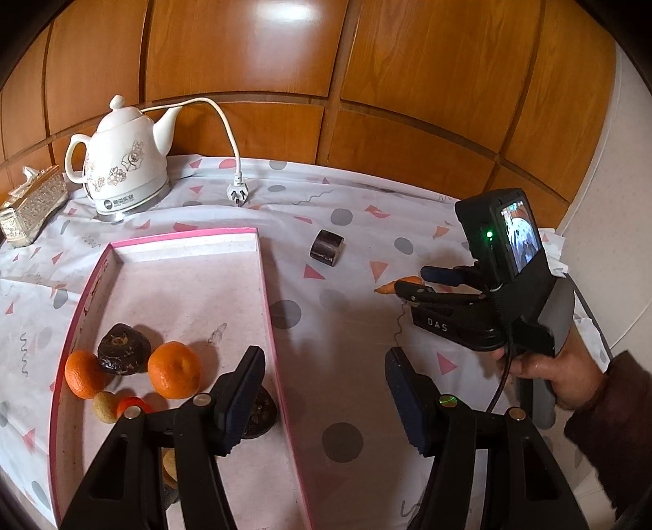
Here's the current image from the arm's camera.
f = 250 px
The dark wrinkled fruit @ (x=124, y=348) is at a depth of 138 mm.
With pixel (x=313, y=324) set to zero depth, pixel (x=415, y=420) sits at -153 mm.
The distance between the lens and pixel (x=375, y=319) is 242 mm.
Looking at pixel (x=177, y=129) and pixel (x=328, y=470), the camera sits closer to pixel (x=328, y=470).
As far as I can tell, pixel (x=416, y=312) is 192 mm from the camera.
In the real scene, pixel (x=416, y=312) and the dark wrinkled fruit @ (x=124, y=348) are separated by 231 mm, point to point.
